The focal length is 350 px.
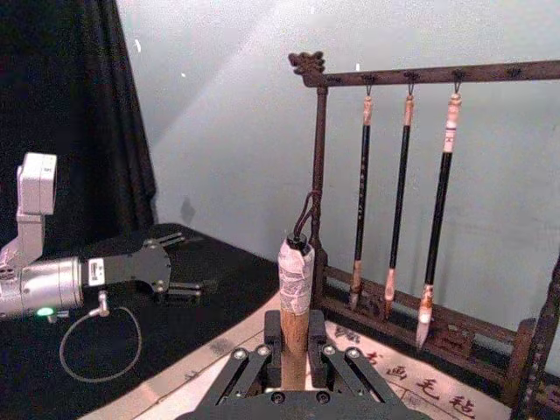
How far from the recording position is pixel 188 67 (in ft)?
2.446

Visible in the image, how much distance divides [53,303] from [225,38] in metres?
0.532

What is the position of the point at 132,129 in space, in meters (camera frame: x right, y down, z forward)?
(-0.394, -0.220, 0.930)

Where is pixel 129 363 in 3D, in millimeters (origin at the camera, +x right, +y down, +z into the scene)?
(-194, 201, 449)

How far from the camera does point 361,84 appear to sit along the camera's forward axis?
0.359 meters

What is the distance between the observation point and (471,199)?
433 millimetres

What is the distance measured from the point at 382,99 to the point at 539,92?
0.582 feet

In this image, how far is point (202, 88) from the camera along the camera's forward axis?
2.401 ft

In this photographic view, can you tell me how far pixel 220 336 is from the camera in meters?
0.493

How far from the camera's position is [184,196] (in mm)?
895

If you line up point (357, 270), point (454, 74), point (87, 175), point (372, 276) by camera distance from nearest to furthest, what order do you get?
1. point (454, 74)
2. point (357, 270)
3. point (372, 276)
4. point (87, 175)

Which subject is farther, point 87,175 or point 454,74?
point 87,175

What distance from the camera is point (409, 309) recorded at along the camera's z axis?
20.44 inches

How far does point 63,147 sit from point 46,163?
0.704m

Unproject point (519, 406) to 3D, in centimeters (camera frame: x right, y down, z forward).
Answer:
(21.9, 17.8, 31.1)

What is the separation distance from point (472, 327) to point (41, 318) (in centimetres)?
62.2

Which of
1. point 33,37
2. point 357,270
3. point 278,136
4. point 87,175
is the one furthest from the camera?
point 87,175

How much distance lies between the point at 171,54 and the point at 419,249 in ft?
2.183

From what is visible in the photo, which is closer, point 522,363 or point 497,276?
point 522,363

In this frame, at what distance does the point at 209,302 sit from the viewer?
57.9 centimetres

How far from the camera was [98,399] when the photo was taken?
1.299ft

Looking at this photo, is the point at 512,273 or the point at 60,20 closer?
the point at 512,273

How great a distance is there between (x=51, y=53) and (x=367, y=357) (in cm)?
96.6
